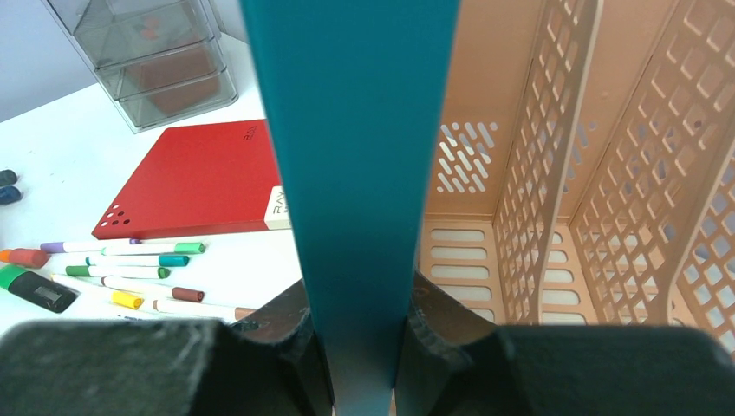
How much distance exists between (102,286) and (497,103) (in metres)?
0.44

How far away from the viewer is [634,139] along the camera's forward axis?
0.28m

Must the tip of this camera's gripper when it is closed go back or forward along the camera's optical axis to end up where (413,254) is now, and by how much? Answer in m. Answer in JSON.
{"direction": "back", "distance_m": 0.078}

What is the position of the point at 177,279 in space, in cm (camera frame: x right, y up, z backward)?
(-21.0, -7.5, -41.0)

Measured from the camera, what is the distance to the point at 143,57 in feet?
1.81

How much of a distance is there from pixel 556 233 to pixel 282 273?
0.969ft

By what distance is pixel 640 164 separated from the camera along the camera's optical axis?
274 millimetres

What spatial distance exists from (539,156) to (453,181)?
0.12m

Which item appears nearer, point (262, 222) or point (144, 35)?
point (262, 222)

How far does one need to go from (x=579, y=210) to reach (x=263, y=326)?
15.05 inches

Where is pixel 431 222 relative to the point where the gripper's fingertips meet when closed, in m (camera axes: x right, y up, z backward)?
(0.070, 0.006, -0.261)

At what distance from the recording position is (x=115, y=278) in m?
0.41

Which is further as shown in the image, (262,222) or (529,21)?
(262,222)

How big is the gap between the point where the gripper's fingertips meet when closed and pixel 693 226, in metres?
0.21

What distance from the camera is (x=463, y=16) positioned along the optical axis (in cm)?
25.2

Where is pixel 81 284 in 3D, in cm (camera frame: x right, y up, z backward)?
(-31.3, -8.0, -40.6)

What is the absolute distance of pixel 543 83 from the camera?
24.1 cm

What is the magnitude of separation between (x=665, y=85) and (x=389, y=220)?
0.28 meters

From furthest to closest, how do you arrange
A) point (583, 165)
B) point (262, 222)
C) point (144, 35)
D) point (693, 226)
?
point (144, 35), point (262, 222), point (583, 165), point (693, 226)

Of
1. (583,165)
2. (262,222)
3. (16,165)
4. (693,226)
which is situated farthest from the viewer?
(16,165)

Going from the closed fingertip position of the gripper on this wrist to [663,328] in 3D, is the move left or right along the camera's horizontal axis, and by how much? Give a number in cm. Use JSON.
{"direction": "right", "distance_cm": 2.8}

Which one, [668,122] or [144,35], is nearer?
[668,122]

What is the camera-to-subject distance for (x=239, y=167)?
0.51m

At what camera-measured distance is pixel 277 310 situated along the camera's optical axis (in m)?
0.08

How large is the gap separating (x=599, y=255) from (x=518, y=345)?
35.9cm

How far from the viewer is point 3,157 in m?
0.61

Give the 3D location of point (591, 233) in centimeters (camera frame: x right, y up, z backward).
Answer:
(21.2, -2.1, -35.2)
